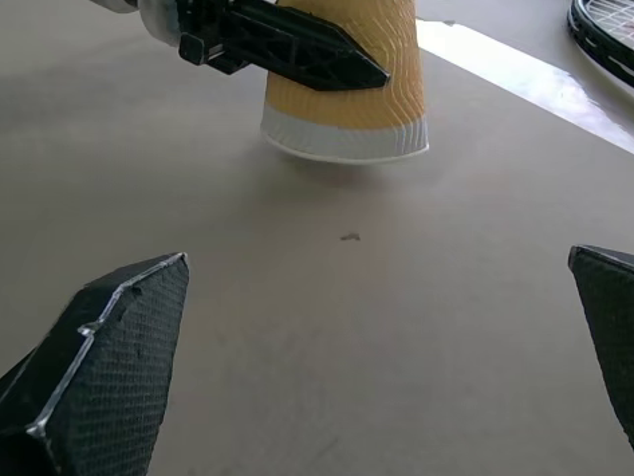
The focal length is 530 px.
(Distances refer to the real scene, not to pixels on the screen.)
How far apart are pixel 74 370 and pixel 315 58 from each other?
17.7 centimetres

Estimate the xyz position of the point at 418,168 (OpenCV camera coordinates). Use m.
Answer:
(0.051, -0.035, 0.264)

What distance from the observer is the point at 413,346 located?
19.3 centimetres

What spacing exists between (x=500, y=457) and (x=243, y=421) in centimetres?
8.2

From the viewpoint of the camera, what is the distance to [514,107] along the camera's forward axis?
30.3cm

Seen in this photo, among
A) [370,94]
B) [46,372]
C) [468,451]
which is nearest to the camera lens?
[46,372]

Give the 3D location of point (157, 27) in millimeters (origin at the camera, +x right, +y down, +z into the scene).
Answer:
(-75, -99, 244)

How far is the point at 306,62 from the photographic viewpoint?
21.6cm

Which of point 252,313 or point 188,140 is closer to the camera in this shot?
point 252,313

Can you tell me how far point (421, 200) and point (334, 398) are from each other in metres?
0.108

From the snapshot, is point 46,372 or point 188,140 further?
point 188,140

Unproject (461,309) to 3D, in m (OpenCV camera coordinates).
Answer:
(0.056, 0.027, 0.204)

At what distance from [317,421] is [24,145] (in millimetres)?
202

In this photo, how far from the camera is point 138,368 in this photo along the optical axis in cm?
7.9

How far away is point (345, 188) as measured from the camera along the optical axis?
253 mm

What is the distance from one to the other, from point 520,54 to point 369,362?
0.267 meters

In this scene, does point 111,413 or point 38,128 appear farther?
point 38,128

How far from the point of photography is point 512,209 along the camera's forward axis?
0.243 m

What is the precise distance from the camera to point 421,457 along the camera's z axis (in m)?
0.166

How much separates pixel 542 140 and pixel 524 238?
0.081m

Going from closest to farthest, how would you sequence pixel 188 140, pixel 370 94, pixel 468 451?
pixel 468 451, pixel 370 94, pixel 188 140

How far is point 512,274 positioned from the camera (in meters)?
0.216

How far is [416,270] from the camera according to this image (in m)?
0.218
